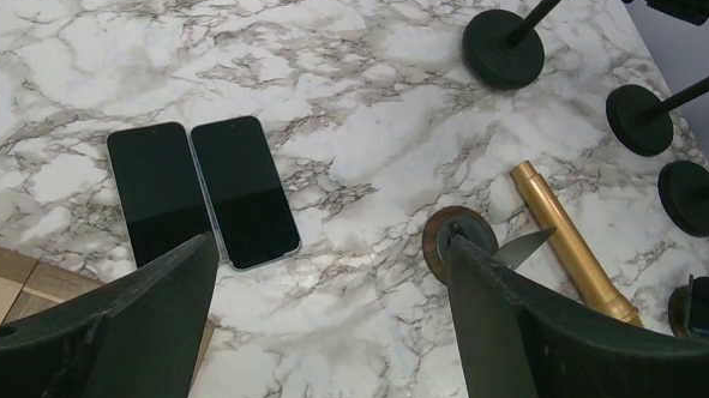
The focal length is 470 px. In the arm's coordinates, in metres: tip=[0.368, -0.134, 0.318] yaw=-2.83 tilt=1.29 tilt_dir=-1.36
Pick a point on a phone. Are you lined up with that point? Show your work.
Phone: pixel (241, 180)
Spot straight below the gripper: (231, 336)
Error right in the picture: about -0.004 m
Error up in the picture: about 0.142 m
Picture right, in the arm's axes = (cos(yaw), sin(yaw)) = (cos(-2.83), sin(-2.83)) = (-0.952, -0.307)
Picture up, in the arm's axes = (-sin(yaw), cos(yaw)) = (0.307, -0.952)
Move = error right * picture right + error up * picture up = -0.004 * (-0.952, -0.307) + 0.142 * (0.307, -0.952) = (0.047, -0.134) m
Goal = tip + move = (0.368, -0.134) + (0.047, -0.134) = (0.415, -0.268) m
Length of the move = sqrt(0.047^2 + (-0.134)^2) = 0.142 m
Lined up (within 0.02 m)? 0.142 >= 0.02, so no
